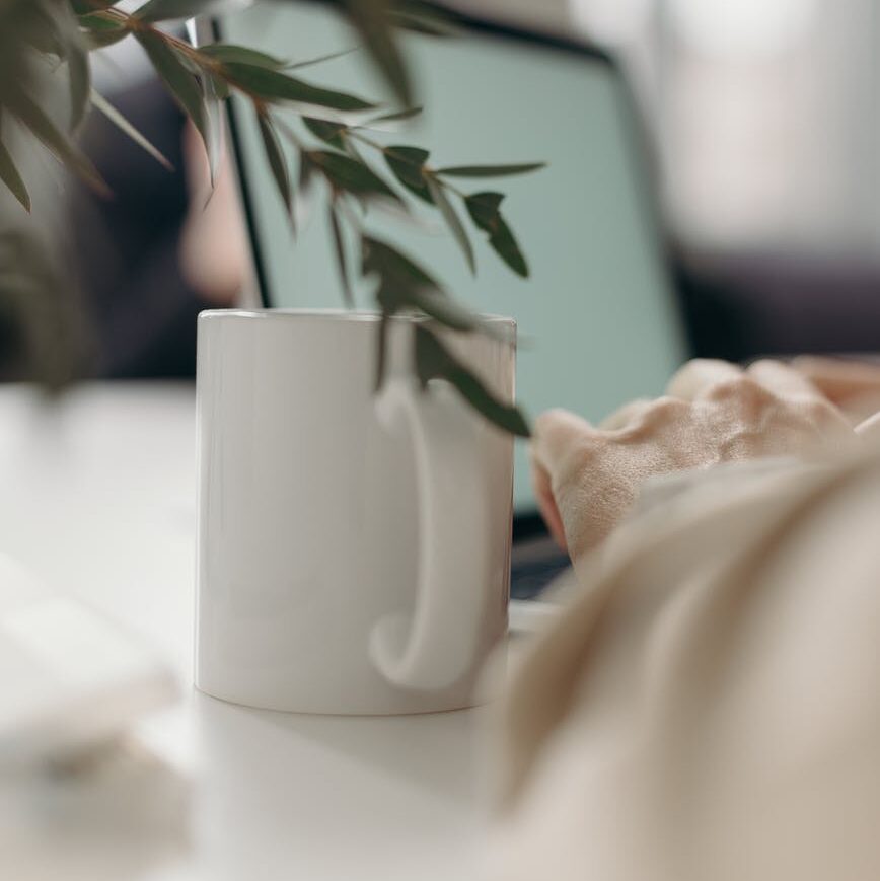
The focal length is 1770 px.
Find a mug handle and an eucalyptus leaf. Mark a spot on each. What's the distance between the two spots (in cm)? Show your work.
Mug handle: pixel (439, 541), depth ≈ 42.5 cm
Eucalyptus leaf: pixel (289, 88), depth ≈ 38.8 cm
Difference in the image plane ≈ 10.7 cm
Depth difference = 42.5 - 38.8 = 3.7 cm
Distance = sqrt(difference in the image plane^2 + depth difference^2) = sqrt(10.7^2 + 3.7^2) = 11.3 cm
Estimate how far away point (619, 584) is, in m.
0.301
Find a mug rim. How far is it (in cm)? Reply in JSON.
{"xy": [330, 315], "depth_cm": 43.3}
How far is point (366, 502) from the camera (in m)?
0.436
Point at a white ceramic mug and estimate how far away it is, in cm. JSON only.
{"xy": [345, 517], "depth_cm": 43.6}
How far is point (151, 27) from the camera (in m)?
0.386
